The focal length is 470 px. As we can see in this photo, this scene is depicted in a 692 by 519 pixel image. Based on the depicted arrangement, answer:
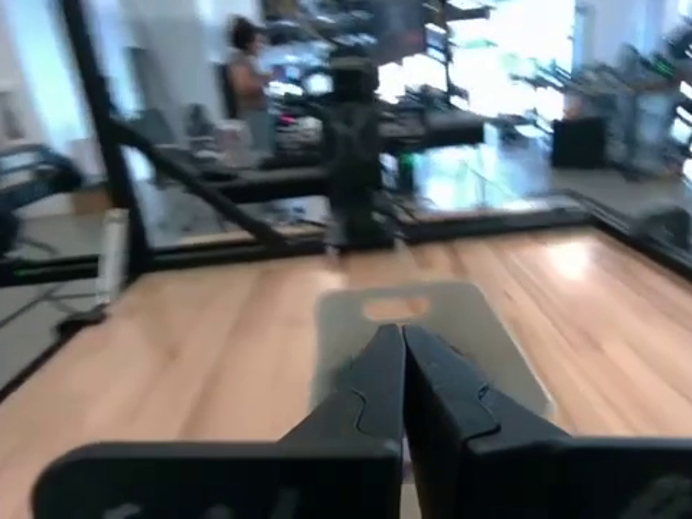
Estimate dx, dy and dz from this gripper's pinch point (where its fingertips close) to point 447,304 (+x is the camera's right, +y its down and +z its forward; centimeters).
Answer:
(7.4, 2.0, 28.9)

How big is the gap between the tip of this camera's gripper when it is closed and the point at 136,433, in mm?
349

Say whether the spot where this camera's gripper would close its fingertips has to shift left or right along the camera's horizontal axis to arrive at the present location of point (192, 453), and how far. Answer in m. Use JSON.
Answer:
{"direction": "left", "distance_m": 0.025}

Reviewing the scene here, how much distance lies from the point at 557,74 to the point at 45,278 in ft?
16.084

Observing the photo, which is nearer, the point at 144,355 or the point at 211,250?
the point at 144,355

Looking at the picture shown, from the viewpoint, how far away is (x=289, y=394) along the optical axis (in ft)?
1.334

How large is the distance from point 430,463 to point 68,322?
0.626 metres

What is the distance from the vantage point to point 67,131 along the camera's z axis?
4031mm

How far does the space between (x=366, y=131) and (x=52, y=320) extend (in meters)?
0.470

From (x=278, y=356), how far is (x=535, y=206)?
559 millimetres

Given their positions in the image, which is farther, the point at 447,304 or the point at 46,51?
the point at 46,51

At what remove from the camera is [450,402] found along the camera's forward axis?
6.8 centimetres

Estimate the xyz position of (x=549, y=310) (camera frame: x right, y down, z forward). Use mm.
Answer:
(220, 55, 493)

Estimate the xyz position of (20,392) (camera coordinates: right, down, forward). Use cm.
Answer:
(-31.3, 12.9, 45.5)

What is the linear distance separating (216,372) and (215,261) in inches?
12.76

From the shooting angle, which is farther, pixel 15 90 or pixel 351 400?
pixel 15 90

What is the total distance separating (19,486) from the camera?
337 millimetres

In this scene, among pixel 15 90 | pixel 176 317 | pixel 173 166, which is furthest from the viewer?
pixel 15 90

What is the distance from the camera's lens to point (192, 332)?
536mm

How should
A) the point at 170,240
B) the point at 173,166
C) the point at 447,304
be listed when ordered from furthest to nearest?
the point at 170,240 > the point at 173,166 > the point at 447,304

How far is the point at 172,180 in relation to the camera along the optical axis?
2.307ft

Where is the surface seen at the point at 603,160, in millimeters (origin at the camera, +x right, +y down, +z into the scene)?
(2588, -993, 4581)

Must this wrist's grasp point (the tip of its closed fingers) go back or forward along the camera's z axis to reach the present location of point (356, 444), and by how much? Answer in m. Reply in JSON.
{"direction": "back", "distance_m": 0.072}

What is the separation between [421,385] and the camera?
0.081 meters

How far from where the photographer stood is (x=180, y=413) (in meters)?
0.397

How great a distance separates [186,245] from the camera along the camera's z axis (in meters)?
0.794

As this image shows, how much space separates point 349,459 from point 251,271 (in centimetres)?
68.3
